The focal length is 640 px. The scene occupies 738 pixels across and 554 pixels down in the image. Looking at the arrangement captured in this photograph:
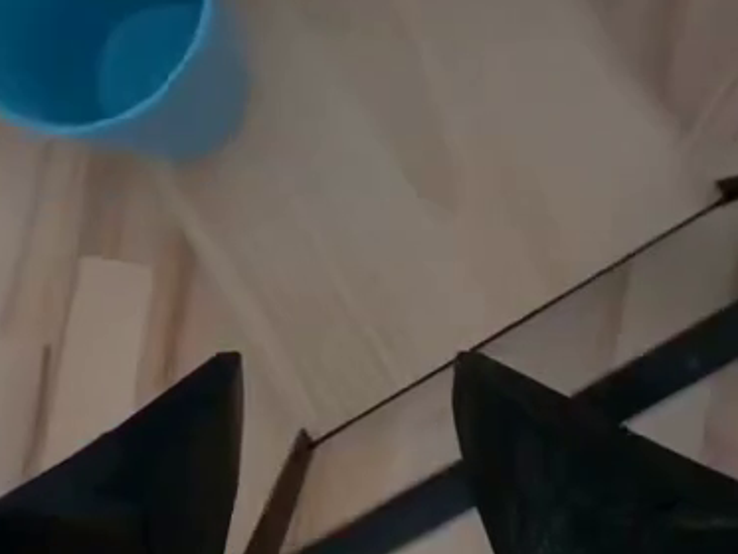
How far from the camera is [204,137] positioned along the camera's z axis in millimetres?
254

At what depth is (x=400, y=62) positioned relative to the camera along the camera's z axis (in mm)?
271

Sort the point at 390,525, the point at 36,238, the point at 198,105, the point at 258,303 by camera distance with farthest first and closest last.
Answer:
the point at 36,238
the point at 258,303
the point at 198,105
the point at 390,525

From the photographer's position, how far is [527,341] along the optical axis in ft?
1.031

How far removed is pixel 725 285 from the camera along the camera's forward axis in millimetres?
315

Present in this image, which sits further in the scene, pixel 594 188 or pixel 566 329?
pixel 566 329

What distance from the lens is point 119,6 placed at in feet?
0.835

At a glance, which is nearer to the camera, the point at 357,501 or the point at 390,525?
the point at 390,525

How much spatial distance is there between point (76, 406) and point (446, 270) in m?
0.198

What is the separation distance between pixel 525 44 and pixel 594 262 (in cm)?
9.4

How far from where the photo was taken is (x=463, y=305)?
270 mm

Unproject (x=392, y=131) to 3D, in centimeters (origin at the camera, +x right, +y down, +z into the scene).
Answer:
(0.9, -6.1, 27.1)

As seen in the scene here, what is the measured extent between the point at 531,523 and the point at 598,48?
0.783 feet

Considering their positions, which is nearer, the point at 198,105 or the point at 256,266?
the point at 198,105

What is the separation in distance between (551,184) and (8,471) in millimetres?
297

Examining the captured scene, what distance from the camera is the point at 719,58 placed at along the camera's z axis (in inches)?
12.41

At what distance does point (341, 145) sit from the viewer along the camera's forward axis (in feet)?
0.887

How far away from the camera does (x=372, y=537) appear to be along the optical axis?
0.141 metres

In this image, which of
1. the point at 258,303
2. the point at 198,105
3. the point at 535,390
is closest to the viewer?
the point at 535,390

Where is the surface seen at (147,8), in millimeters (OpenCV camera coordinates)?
(-96, -116, 266)

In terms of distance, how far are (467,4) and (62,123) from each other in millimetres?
170

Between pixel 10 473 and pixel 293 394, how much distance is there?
16.7 centimetres

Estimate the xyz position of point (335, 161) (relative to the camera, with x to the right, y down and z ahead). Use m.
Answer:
(-0.015, -0.049, 0.270)
